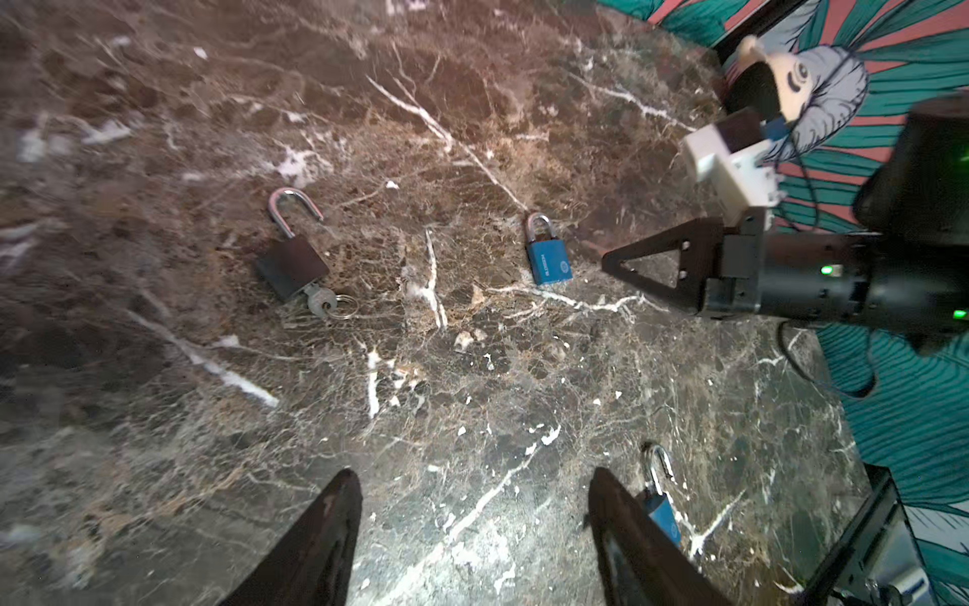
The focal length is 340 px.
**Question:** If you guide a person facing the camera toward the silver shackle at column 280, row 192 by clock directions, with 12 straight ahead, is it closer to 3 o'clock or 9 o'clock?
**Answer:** 3 o'clock

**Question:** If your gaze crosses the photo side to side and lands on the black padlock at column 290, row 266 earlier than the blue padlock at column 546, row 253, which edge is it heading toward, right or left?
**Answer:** right

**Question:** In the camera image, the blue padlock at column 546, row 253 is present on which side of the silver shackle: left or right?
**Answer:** right

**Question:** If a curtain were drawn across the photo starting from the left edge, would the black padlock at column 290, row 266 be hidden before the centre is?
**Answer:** yes

